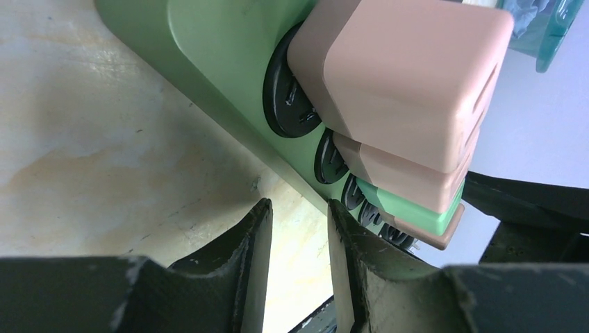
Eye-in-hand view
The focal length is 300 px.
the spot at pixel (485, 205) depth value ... 8.0 in
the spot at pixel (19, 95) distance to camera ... 2.6 in
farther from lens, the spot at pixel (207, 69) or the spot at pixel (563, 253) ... the spot at pixel (563, 253)
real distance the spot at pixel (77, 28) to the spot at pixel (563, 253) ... 9.5 in
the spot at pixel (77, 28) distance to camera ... 2.7 in
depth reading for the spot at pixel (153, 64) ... 3.3 in
